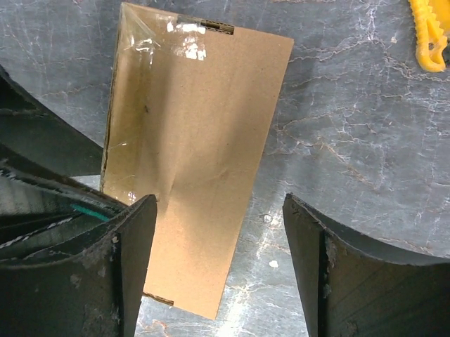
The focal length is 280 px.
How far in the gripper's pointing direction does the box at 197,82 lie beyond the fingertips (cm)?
5

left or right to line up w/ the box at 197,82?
left

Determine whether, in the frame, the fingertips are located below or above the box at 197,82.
below

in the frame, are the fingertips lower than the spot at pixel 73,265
no

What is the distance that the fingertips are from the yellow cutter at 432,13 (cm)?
16

